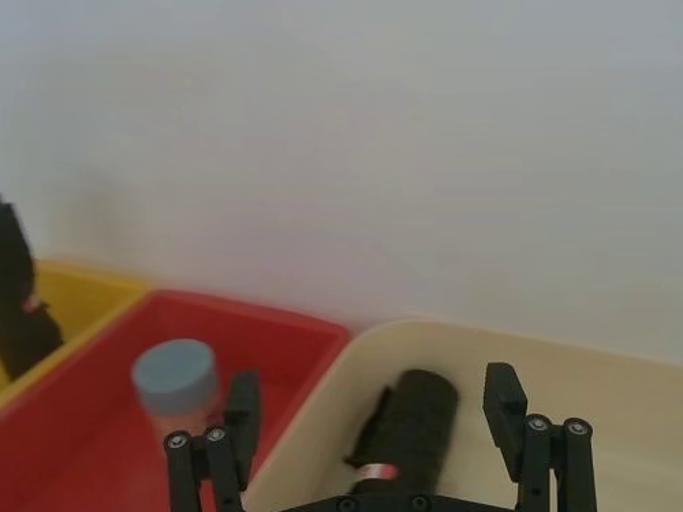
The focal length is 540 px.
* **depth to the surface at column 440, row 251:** 35.9 cm
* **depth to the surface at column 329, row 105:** 34.1 cm
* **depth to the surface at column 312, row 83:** 33.9 cm
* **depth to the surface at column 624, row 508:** 31.7 cm
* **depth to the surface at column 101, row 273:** 46.8 cm
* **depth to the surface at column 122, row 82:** 40.7 cm
